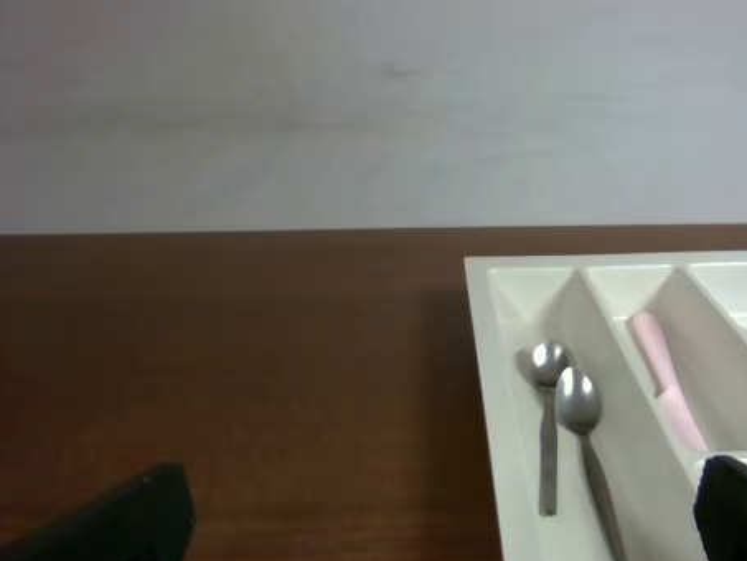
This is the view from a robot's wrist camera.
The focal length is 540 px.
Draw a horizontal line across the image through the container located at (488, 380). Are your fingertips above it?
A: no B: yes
A
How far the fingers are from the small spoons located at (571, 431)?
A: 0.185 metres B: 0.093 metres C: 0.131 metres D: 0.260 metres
D
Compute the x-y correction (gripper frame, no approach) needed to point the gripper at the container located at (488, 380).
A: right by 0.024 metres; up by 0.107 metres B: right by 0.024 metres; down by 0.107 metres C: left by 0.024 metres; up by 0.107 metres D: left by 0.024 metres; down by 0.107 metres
B
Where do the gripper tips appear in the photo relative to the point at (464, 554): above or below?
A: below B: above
B
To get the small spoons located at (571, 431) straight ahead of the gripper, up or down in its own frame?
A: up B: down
B
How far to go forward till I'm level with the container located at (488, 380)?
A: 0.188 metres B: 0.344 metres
A
